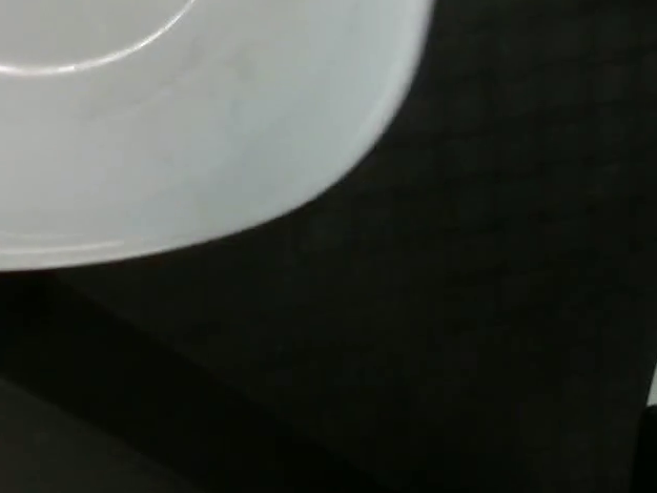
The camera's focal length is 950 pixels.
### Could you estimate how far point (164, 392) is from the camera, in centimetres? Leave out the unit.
19.0

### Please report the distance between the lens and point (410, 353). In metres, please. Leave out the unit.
0.206

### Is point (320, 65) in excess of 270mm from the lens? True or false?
False

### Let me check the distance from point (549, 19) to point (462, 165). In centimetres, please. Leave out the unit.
3.4

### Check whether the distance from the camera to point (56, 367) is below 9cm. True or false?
False

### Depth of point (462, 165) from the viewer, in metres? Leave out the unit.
0.196

